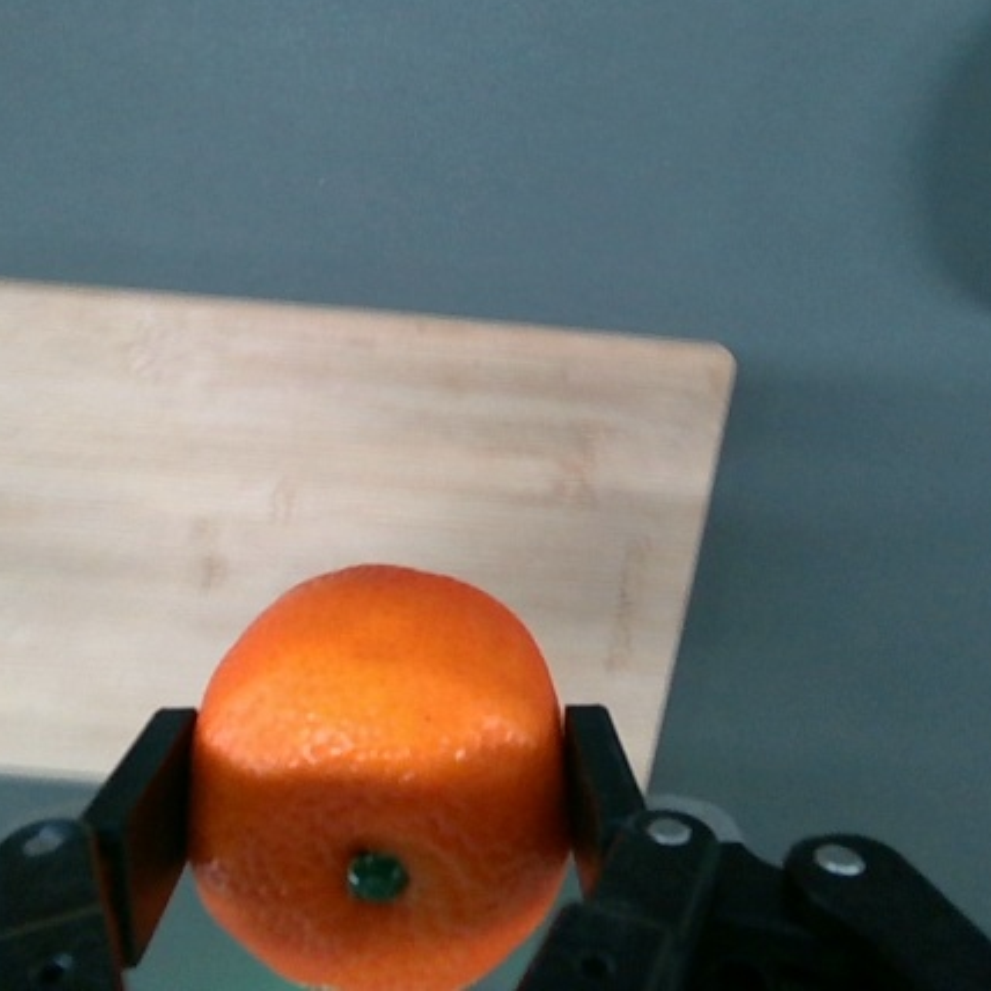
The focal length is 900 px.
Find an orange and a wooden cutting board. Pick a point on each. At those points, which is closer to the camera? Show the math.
Orange: pixel (378, 816), depth ≈ 13.3 cm
Wooden cutting board: pixel (151, 459), depth ≈ 37.8 cm
Compare the depths: 13.3 < 37.8
Closer: orange
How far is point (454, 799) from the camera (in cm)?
13.4
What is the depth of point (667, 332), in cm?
37.3
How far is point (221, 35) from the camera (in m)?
0.335
